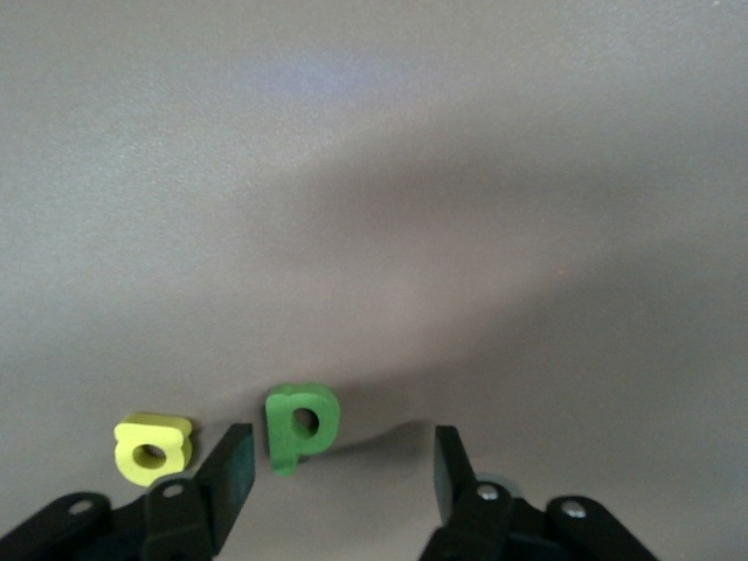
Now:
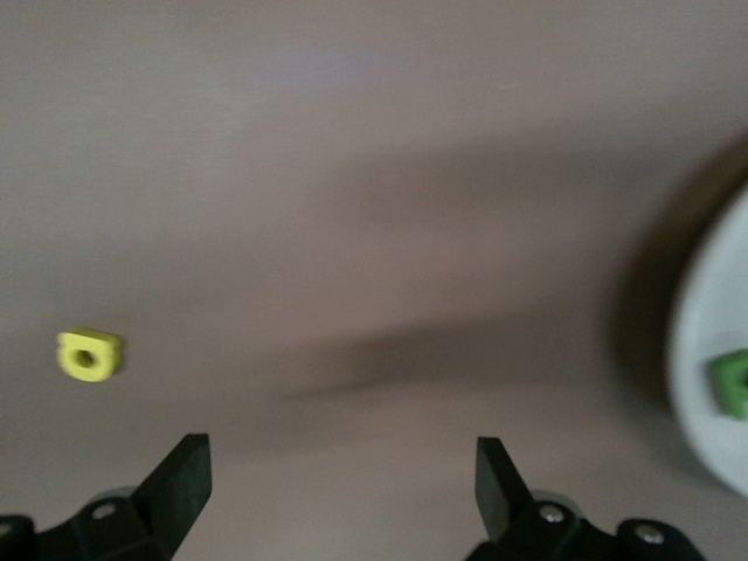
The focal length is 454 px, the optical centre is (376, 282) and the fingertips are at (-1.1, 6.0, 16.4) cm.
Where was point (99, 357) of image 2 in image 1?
[165, 451]
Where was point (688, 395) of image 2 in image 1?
out of view
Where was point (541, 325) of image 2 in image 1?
out of view
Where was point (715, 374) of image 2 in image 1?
out of view
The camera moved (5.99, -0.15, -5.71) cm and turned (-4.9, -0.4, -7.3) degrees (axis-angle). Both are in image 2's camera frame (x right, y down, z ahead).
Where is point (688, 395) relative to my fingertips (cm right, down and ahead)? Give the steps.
Match in image 1: out of view, so can't triangulate
Estimated depth ≈ 19.3 cm
Right of the camera ≈ 13.4 cm
Down from the camera ≈ 4.9 cm
From the fingertips = (right, down, depth) - fingertips = (13.4, 4.9, 19.3) - (-1.1, 6.0, 16.4) = (14.5, -1.1, 2.9) cm
Between the fingers? no
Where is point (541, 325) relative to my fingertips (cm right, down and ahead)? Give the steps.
Match in image 1: out of view, so can't triangulate
Estimated depth ≈ 21.0 cm
Right of the camera = (x - centre x) × depth / focal length = (541 - 376) × 21.0 / 454 = 7.6 cm
Down from the camera = (y - centre y) × depth / focal length = (325 - 282) × 21.0 / 454 = 2.0 cm
From the fingertips = (right, down, depth) - fingertips = (7.6, 2.0, 21.0) - (-1.1, 6.0, 16.4) = (8.7, -4.0, 4.6) cm
Between the fingers? no
